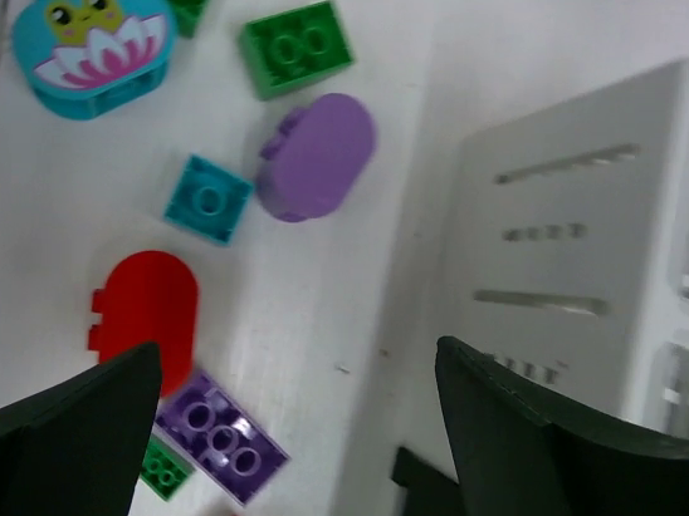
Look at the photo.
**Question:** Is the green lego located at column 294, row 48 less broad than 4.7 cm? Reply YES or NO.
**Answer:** YES

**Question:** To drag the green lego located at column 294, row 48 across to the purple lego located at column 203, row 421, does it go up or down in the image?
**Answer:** down

